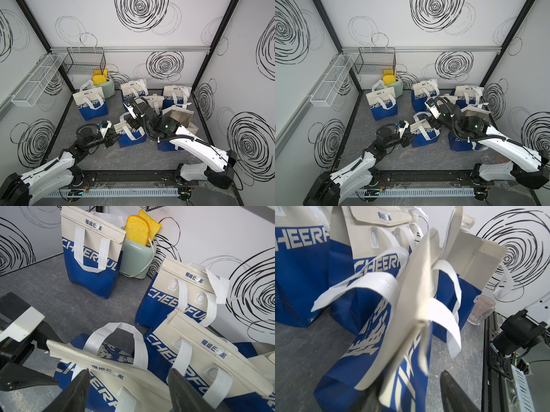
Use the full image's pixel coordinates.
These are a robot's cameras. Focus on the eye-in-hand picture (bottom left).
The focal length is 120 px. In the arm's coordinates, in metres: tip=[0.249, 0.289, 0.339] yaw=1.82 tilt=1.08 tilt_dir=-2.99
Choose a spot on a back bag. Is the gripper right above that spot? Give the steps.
Back bag: at (164, 303)
Spot straight below the gripper: (116, 383)
Error right in the image ≈ 0.144 m
Error up in the image ≈ 0.213 m
Image right, in the arm's axes = (cos(yaw), sin(yaw)) = (cos(1.82), sin(1.82)) = (-0.247, 0.969)
Image up, in the arm's axes = (-sin(yaw), cos(yaw)) = (-0.969, -0.247)
Move = error right * image right + error up * image up = 0.144 * (-0.247, 0.969) + 0.213 * (-0.969, -0.247) = (-0.242, 0.087) m
Target = tip + move = (0.249, 0.289) + (-0.242, 0.087) = (0.007, 0.376) m
Distance to move = sqrt((-0.242)^2 + 0.087^2) = 0.257 m
Lined up (within 0.02 m)? 0.257 >= 0.02, so no
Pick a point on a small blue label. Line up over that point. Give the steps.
Small blue label: at (93, 224)
Spot straight below the gripper: (116, 383)
Error right in the image ≈ -0.101 m
Error up in the image ≈ 0.373 m
Image right, in the arm's axes = (cos(yaw), sin(yaw)) = (cos(1.82), sin(1.82)) = (-0.247, 0.969)
Image up, in the arm's axes = (-sin(yaw), cos(yaw)) = (-0.969, -0.247)
Move = error right * image right + error up * image up = -0.101 * (-0.247, 0.969) + 0.373 * (-0.969, -0.247) = (-0.336, -0.190) m
Target = tip + move = (0.249, 0.289) + (-0.336, -0.190) = (-0.087, 0.099) m
Distance to move = sqrt((-0.336)^2 + (-0.190)^2) = 0.386 m
Already lined up (within 0.02 m)? 0.386 >= 0.02, so no
